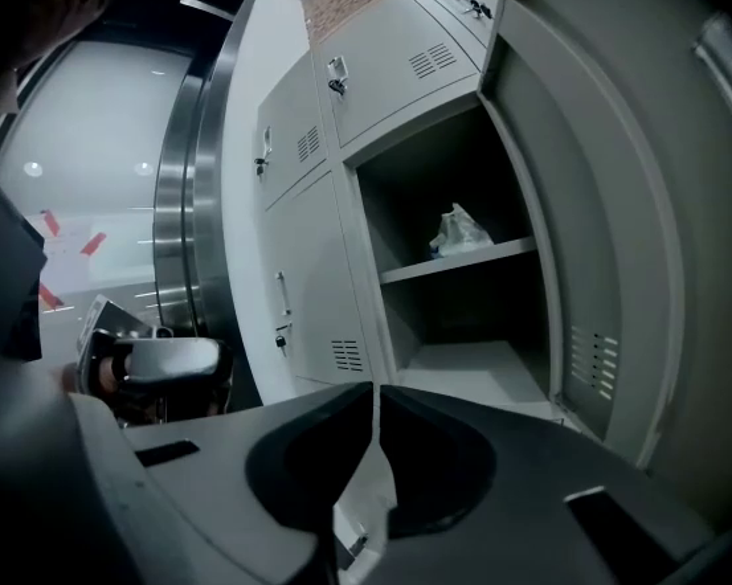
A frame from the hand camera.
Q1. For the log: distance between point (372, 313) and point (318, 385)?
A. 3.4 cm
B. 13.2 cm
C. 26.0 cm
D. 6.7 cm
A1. C

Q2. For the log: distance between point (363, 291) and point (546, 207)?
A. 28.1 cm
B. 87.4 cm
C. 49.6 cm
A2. A

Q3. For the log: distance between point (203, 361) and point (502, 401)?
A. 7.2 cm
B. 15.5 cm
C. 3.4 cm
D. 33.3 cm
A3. D

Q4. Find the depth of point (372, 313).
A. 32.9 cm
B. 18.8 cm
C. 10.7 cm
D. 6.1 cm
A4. A

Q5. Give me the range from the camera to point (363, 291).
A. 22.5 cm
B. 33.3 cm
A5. B

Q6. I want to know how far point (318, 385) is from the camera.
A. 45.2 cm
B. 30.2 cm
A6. A

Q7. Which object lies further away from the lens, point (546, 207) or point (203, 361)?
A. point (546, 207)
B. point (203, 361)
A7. A

